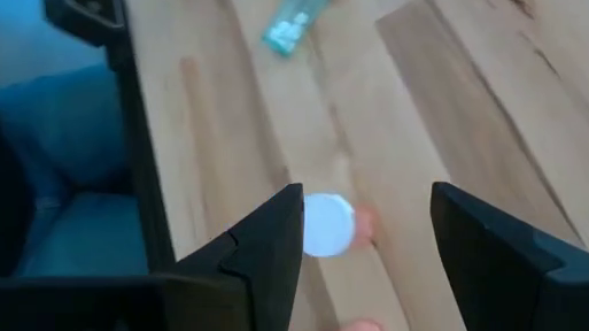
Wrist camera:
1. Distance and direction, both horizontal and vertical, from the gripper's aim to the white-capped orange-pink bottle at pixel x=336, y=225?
1.1 cm left and 3.3 cm down should do it.
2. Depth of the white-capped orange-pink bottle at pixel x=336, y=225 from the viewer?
I'd estimate 15.2 cm.
